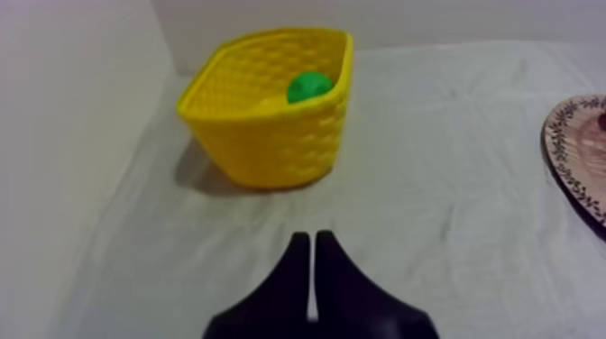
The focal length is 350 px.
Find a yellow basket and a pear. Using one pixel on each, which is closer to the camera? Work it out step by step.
Yellow basket: at (261, 135), depth ≈ 34.3 cm
Pear: at (309, 87), depth ≈ 46.6 cm
Comparison: 34.3 < 46.6
Closer: yellow basket
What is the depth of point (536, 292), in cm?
24.7
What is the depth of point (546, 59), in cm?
53.7
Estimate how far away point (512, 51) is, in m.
0.575
